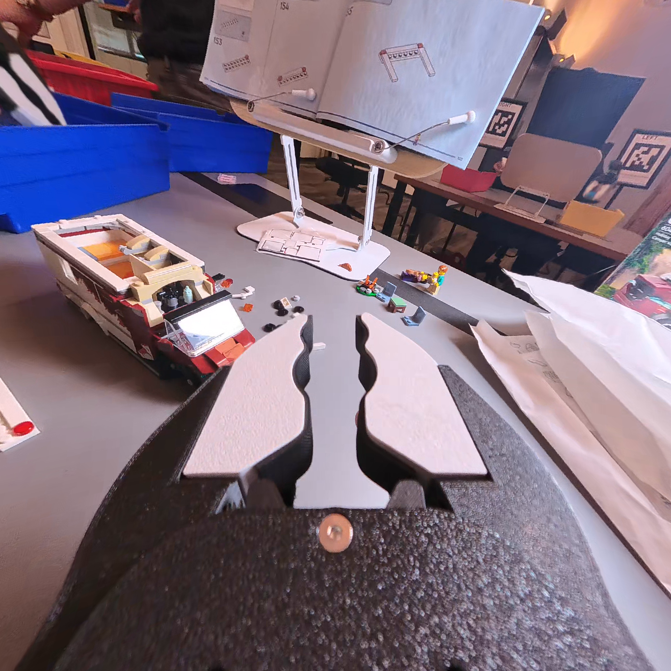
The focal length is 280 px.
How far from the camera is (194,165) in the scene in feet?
2.044

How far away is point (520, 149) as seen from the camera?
1291mm

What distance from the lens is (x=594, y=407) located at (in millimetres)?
251

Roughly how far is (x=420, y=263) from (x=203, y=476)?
0.495 metres

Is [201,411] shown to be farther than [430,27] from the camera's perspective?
No

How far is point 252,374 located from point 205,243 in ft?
1.194

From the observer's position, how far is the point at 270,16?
0.331m

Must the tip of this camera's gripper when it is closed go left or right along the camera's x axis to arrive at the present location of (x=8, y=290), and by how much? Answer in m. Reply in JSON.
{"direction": "left", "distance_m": 0.287}

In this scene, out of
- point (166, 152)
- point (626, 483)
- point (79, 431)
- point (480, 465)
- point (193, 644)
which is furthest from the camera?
point (166, 152)

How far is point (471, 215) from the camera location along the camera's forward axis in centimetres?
155.4

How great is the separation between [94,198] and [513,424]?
1.870ft

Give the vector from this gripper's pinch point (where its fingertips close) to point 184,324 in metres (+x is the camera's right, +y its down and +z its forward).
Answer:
(-0.098, 0.001, 0.039)

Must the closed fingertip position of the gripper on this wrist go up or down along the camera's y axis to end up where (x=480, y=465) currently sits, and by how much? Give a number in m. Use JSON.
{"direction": "down", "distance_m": 0.038}

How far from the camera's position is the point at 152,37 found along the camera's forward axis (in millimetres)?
782

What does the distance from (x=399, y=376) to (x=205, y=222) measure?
1.514ft

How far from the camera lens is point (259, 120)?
0.374 meters

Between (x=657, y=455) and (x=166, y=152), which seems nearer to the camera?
(x=657, y=455)

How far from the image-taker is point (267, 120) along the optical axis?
1.208 feet

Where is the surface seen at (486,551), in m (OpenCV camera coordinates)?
(0.025, 0.036, 0.047)

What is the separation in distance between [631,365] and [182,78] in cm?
119.3

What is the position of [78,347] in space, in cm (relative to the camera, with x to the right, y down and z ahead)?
(-19.9, 0.9, 21.8)

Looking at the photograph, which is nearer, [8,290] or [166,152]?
[8,290]

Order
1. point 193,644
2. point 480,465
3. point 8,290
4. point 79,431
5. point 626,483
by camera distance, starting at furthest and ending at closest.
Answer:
point 8,290 > point 626,483 > point 79,431 > point 480,465 > point 193,644

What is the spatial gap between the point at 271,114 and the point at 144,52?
868mm

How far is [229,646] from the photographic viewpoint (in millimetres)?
38

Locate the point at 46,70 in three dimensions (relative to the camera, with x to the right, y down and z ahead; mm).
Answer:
(-586, -536, 570)

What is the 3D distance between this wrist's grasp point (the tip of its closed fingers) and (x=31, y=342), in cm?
24.0
